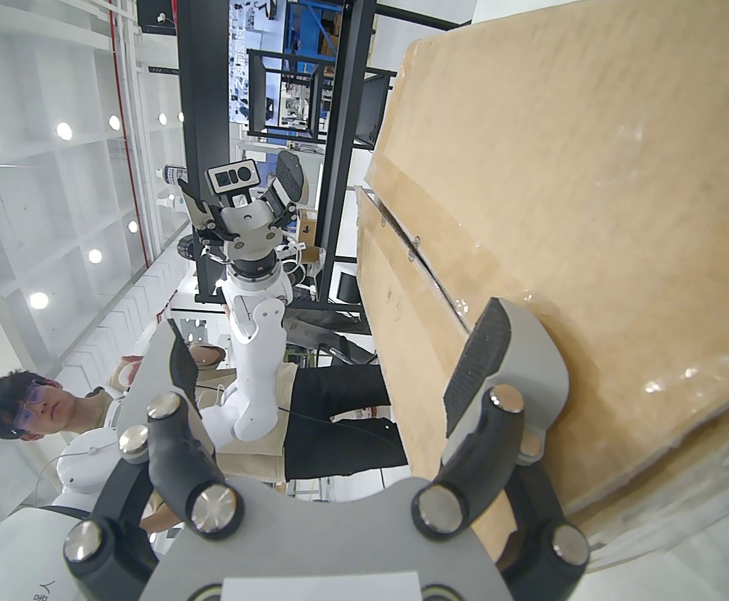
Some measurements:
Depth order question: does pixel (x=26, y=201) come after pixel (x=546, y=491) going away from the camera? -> Yes.
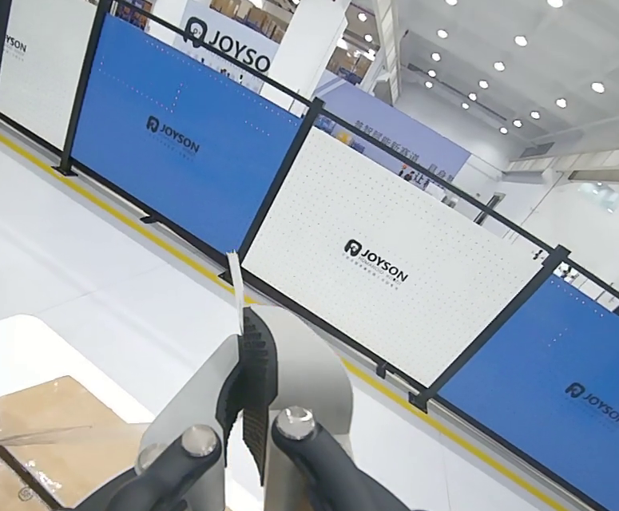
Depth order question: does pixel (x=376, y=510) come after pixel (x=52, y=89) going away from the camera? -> No.
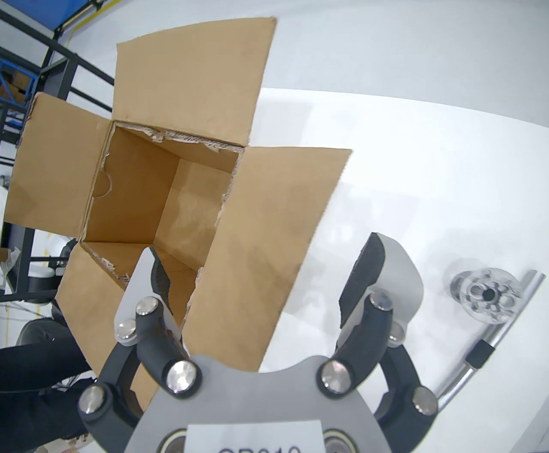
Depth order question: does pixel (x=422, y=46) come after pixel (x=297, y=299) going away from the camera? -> Yes.
